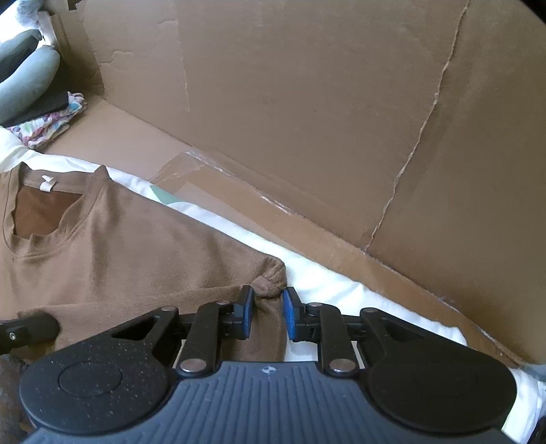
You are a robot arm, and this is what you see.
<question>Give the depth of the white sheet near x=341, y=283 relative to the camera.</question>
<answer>16.5 cm.</answer>
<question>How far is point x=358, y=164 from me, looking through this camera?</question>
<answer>14.9 cm.</answer>
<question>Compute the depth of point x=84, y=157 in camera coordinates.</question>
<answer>28.4 cm.</answer>
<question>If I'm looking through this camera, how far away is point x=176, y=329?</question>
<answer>7.9 cm.</answer>
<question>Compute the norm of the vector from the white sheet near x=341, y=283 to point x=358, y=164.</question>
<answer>7.9 cm.</answer>
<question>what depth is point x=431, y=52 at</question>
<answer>7.2 cm.</answer>
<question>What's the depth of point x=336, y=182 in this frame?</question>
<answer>17.3 cm.</answer>
